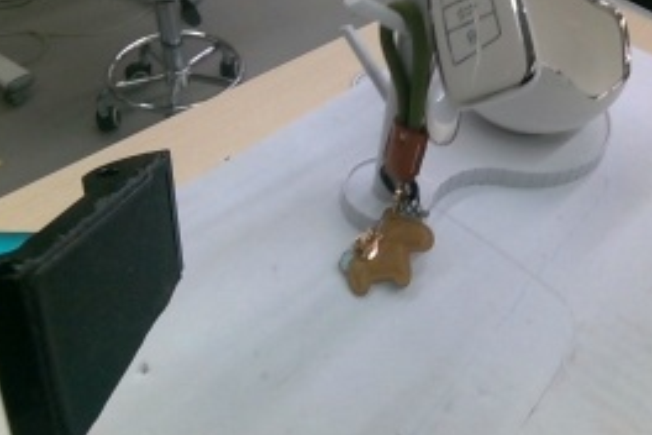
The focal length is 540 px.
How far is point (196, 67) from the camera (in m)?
1.333
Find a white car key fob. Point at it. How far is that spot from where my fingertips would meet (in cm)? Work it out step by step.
Where the fingertips would meet: pixel (411, 183), depth ≈ 11.4 cm
White car key fob: pixel (482, 40), depth ≈ 19.7 cm
Ahead = object depth − fingertip depth = 19.7 − 11.4 = 8.3 cm
Right of the fingertips ≈ 3.3 cm
Down from the fingertips ≈ -4.7 cm
Distance = √(ahead² + right² + down²) = √(8.3² + 3.3² + (-4.7)²) = 10.1 cm
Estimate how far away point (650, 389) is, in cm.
27.6
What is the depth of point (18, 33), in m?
1.534
